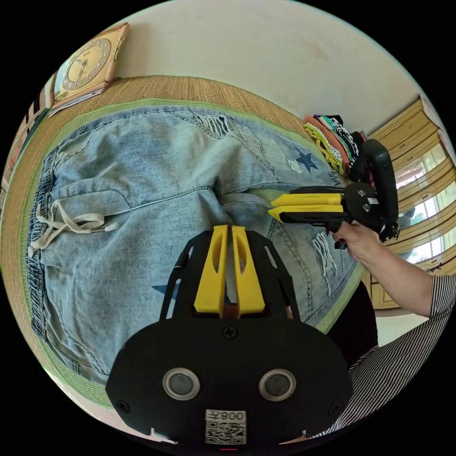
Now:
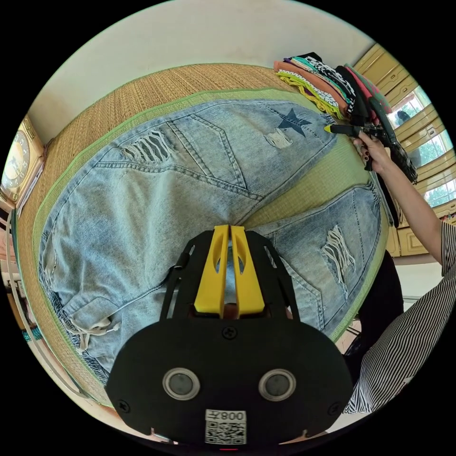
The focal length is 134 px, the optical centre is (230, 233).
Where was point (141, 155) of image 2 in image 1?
[208, 125]
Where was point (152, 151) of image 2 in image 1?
[216, 127]
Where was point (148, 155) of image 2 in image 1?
[213, 128]
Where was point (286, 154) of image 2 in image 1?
[296, 174]
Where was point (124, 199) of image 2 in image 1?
[188, 138]
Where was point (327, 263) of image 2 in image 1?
[314, 254]
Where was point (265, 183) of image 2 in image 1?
[281, 180]
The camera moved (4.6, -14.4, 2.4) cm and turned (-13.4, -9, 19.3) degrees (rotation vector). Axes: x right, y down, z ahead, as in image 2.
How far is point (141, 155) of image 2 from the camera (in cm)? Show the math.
Match in image 1: (208, 125)
Lens distortion: too large to triangulate
Depth: about 17.3 cm
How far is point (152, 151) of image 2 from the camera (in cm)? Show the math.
Match in image 1: (216, 127)
Lens distortion: too large to triangulate
Depth: about 17.7 cm
